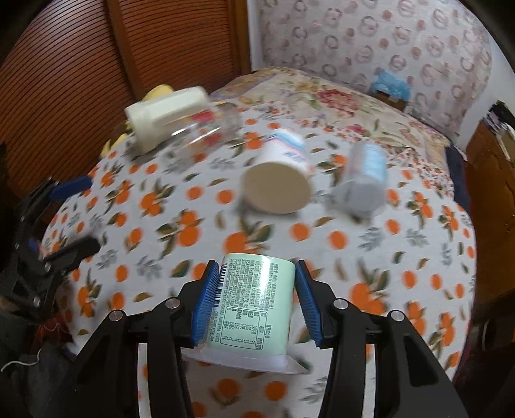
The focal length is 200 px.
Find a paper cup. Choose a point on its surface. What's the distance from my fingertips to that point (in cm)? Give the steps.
Where the fingertips would meet: pixel (258, 271), depth ~ 12.9 cm
Paper cup: pixel (276, 185), depth ~ 18.6 cm
Forward = object depth - fingertip depth = 18.6 - 12.9 = 5.7 cm
Right of the fingertips ~ 1.8 cm
Down from the fingertips ~ -6.7 cm
Straight-line distance = sqrt(forward**2 + right**2 + down**2) = sqrt(5.7**2 + 1.8**2 + (-6.7)**2) = 9.0 cm
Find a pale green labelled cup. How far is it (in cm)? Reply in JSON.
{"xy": [251, 315], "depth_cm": 8.9}
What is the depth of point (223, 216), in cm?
22.2
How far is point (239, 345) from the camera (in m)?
0.08
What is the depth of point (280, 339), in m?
0.09
